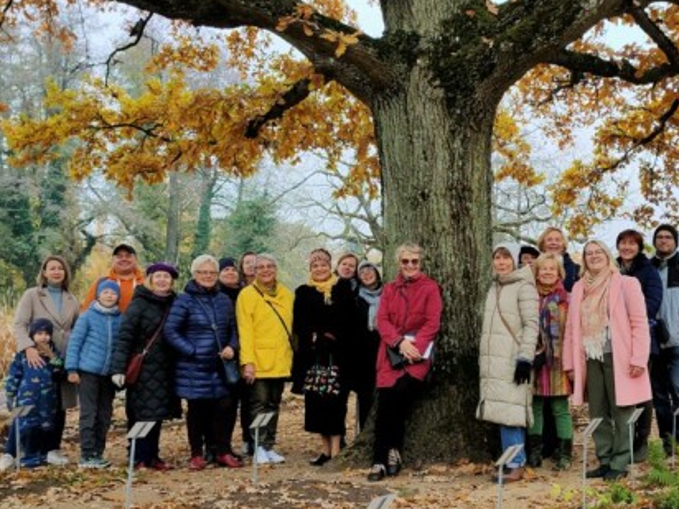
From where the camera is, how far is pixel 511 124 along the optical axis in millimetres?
15084

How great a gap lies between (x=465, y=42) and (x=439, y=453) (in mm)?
3482

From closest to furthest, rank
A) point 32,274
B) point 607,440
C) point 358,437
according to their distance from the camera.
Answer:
1. point 607,440
2. point 358,437
3. point 32,274

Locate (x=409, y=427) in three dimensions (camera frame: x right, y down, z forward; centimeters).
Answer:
(61, 149, 655)

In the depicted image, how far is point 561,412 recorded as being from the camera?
662 centimetres

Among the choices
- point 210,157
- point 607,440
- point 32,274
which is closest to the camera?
point 607,440

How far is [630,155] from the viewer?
11.3 metres

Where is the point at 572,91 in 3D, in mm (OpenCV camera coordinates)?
(3520, -2471, 11295)

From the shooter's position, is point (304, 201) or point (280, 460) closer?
point (280, 460)

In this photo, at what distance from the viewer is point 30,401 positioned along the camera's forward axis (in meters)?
7.47

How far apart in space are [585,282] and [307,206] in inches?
972

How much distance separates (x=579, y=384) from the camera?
19.8 ft

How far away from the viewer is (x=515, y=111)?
43.3 feet

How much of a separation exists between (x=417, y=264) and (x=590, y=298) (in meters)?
1.43

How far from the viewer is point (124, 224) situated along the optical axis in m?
29.6

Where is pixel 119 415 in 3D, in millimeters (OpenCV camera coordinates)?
(-3283, 2458, 12191)

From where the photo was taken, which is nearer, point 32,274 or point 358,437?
point 358,437

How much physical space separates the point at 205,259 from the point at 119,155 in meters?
3.55

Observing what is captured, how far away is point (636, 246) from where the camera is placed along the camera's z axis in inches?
258

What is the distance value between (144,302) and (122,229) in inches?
946

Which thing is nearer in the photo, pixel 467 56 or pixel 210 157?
pixel 467 56

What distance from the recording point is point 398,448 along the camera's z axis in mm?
6564

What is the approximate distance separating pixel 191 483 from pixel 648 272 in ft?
14.2
